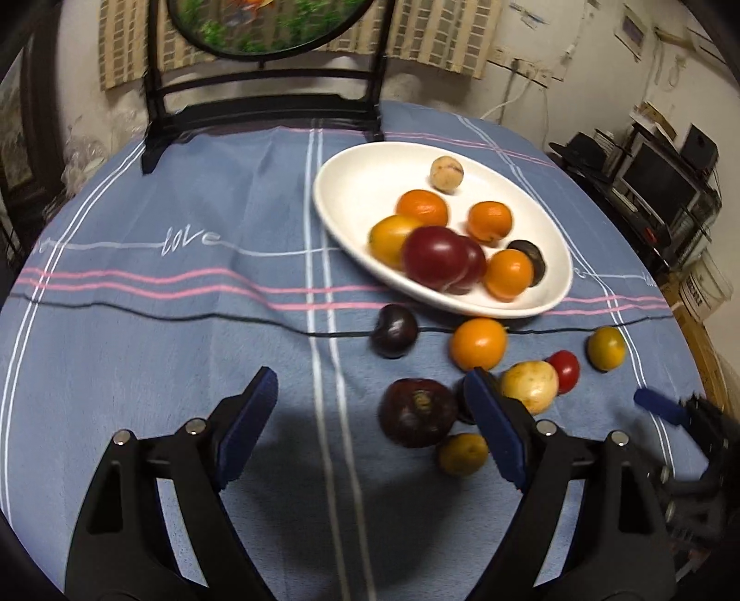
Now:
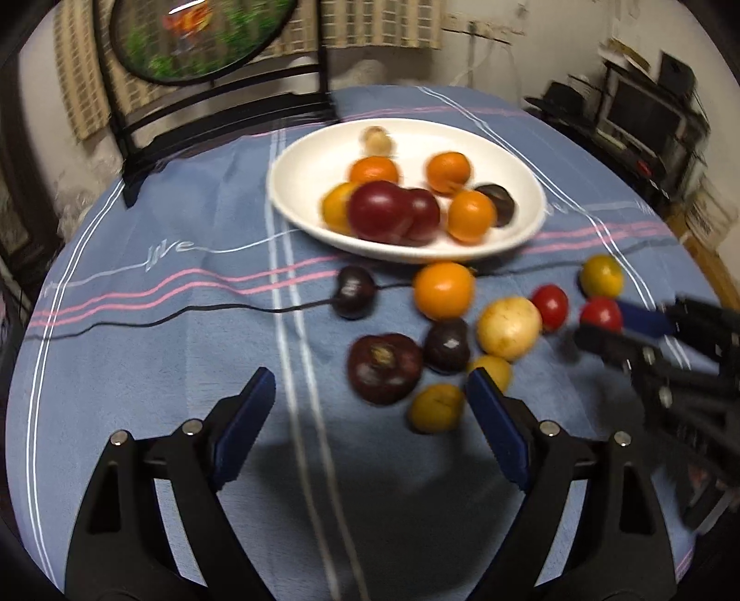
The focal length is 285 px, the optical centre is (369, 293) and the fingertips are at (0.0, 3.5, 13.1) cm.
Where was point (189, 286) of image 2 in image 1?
[215, 289]
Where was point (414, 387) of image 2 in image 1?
[446, 434]
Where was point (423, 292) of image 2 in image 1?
[462, 344]
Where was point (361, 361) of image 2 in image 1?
[403, 405]
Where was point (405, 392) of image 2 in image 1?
[438, 438]
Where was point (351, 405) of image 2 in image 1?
[381, 442]
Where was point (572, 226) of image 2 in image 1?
[587, 294]
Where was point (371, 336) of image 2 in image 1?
[408, 379]
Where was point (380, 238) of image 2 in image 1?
[432, 285]
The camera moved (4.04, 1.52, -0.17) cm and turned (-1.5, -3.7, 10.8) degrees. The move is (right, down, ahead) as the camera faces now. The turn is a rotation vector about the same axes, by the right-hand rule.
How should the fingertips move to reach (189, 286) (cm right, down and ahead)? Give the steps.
In image 1: (215, 289)
Lens distortion: too large to triangulate
Depth by eye: about 17.8 cm
Right of the camera: about -13.2 cm
Down from the camera: about -0.5 cm
Offset = (right, down, depth) - fingertips = (-13.2, -0.5, 17.8) - (0.0, 3.5, 13.1) = (-13.2, -4.0, 4.7) cm
Would the fingertips close on that exact spot? no
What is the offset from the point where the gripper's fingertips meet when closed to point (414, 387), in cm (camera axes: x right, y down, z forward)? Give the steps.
In image 1: (446, 434)
Lens distortion: too large to triangulate
Depth by eye: about 13.5 cm
Right of the camera: about 2.2 cm
Down from the camera: about 4.7 cm
Offset = (right, down, depth) - fingertips = (2.2, 4.7, 13.5) - (0.0, 3.5, 13.1) = (2.2, 1.2, 0.4) cm
Would the fingertips close on that exact spot? maybe
